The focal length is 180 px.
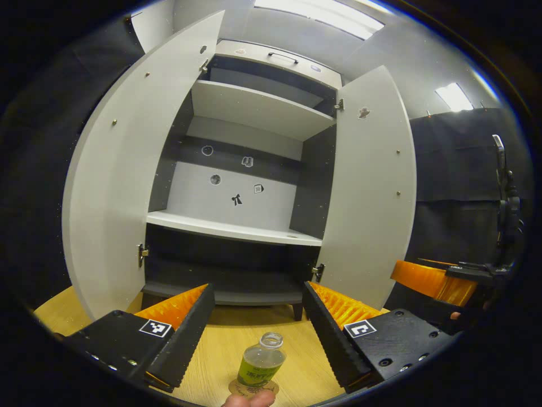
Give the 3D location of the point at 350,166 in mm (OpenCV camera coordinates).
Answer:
(205, -108, 426)

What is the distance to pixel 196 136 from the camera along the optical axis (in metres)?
0.593

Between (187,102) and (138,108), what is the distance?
33.7 cm

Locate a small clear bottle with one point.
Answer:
(261, 360)

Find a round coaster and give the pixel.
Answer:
(251, 391)

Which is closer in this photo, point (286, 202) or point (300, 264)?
point (300, 264)

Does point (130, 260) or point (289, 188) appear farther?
point (289, 188)

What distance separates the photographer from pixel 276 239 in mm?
427

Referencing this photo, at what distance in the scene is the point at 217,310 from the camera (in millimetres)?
467

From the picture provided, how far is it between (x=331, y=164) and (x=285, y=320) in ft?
1.937

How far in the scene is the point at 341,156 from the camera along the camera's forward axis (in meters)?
0.465

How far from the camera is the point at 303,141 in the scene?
72.1 cm

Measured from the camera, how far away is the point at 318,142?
23.98 inches

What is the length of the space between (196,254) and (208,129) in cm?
53.3

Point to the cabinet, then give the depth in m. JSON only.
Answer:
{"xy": [244, 169], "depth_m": 0.652}

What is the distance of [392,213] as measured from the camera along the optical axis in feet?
0.941

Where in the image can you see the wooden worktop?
(295, 350)

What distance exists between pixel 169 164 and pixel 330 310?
0.562m

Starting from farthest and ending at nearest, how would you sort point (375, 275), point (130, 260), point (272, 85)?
point (272, 85), point (375, 275), point (130, 260)

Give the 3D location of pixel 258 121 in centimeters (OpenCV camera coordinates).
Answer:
(-4.2, -35.0, 61.7)

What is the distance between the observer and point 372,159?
0.355 m
